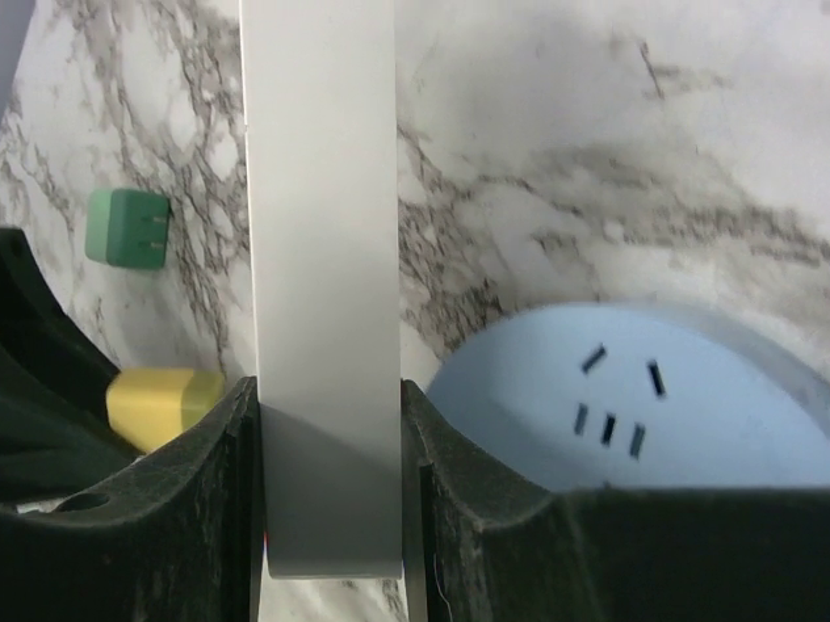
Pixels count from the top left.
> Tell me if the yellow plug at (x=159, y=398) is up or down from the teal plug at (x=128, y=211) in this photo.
Down.
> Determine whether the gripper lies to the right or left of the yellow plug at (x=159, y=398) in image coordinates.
Right.
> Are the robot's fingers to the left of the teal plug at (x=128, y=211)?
Nope.
